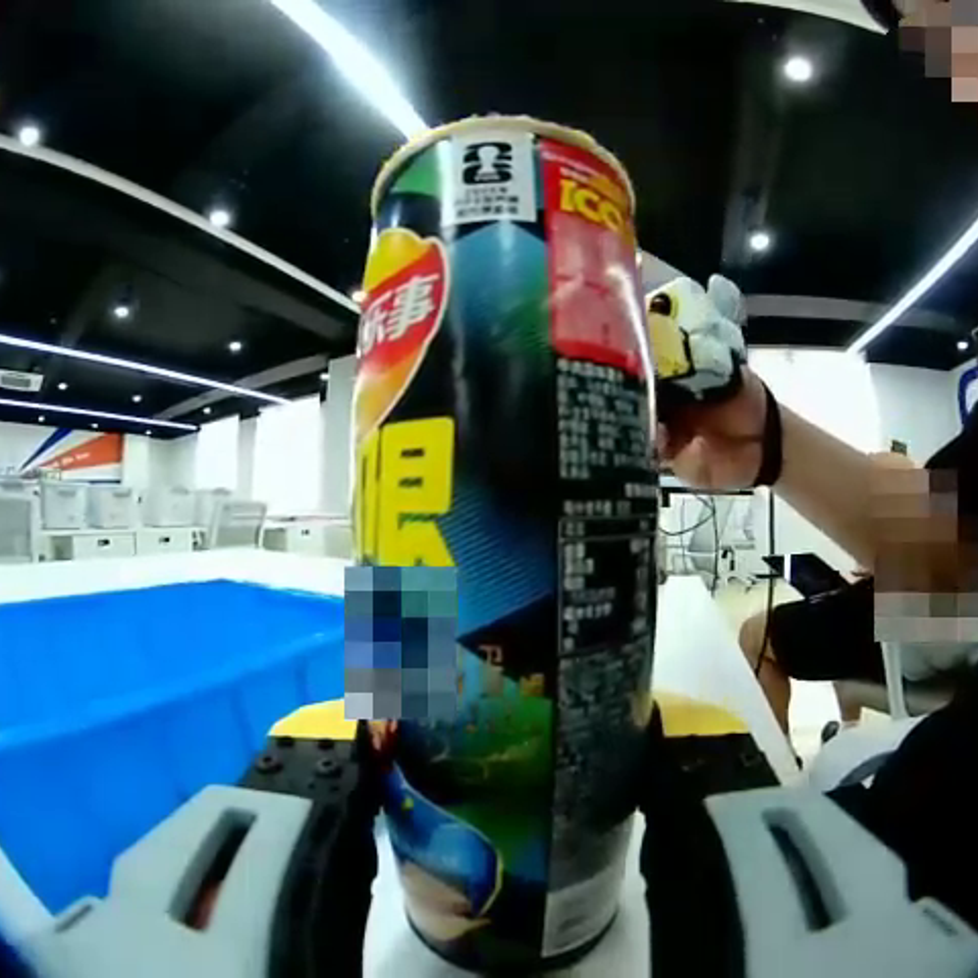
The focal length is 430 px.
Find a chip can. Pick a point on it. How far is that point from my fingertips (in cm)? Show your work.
Where the fingertips would meet: pixel (500, 662), depth ≈ 12.4 cm
Chip can: pixel (508, 530), depth ≈ 6.0 cm
Forward = object depth − fingertip depth = 6.0 − 12.4 = -6.4 cm
Right of the fingertips ≈ 0.2 cm
Down from the fingertips ≈ -4.6 cm
Straight-line distance = √(forward² + right² + down²) = √((-6.4)² + 0.2² + (-4.6)²) = 7.9 cm
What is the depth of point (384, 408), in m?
0.066
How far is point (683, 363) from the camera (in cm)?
19.9
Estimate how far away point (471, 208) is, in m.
0.062
